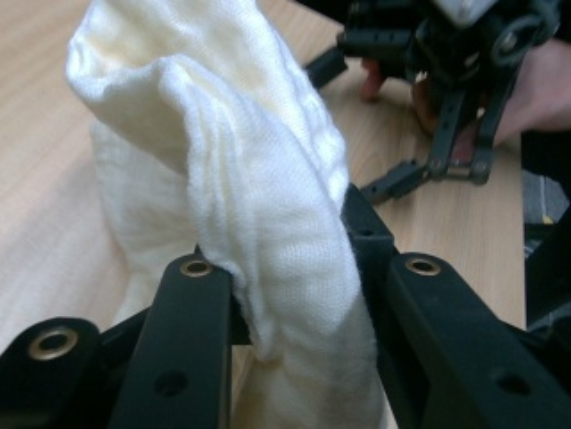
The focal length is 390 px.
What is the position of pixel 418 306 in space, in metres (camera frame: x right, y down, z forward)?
(0.022, 0.015, 0.067)

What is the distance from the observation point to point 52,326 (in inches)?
2.35

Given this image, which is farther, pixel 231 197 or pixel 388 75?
pixel 388 75

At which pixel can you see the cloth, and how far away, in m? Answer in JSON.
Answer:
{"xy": [264, 195], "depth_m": 0.077}

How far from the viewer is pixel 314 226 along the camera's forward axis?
0.08 m

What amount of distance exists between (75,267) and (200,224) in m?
0.12

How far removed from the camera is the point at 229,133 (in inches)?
3.06

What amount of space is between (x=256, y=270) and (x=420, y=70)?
21.4 cm

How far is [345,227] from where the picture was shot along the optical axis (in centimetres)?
8.9

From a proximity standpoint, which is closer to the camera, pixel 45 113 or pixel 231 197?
pixel 231 197

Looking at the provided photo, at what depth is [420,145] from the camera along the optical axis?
29.5 cm

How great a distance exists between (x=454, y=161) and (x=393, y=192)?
3.6 centimetres

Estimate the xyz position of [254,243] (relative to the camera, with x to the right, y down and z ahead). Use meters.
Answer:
(-0.006, 0.006, 0.077)

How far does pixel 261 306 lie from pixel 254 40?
0.197 ft

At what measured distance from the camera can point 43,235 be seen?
0.17 meters

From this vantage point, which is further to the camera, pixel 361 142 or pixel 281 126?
pixel 361 142

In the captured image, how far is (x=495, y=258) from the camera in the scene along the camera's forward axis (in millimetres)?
259

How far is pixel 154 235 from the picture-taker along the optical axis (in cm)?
16.8
